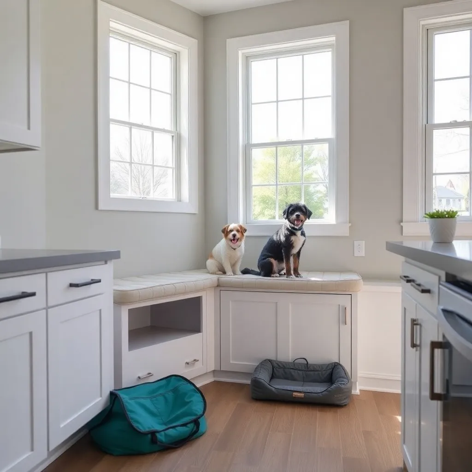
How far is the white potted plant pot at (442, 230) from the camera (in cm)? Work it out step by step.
Endpoints: (428, 224), (456, 224)
Actual size ≈ 11.2 cm
Size in pixels = 456 − 428 = 28 px
Focal length ≈ 420 px
Distance from the camera = focal length × actual size / size in pixels = 420 × 11.2 / 28 = 168.0 cm
